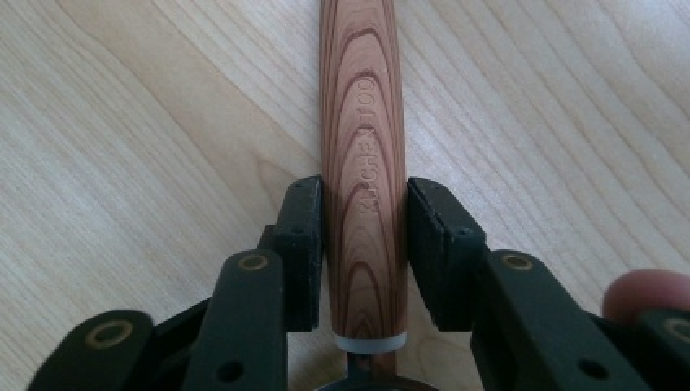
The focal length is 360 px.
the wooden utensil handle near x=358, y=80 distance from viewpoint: 8.6 cm
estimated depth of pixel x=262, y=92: 10.9 cm
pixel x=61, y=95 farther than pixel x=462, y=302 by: 3.3 cm
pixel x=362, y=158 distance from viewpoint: 8.6 cm
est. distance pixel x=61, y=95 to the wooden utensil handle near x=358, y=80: 9.3 cm
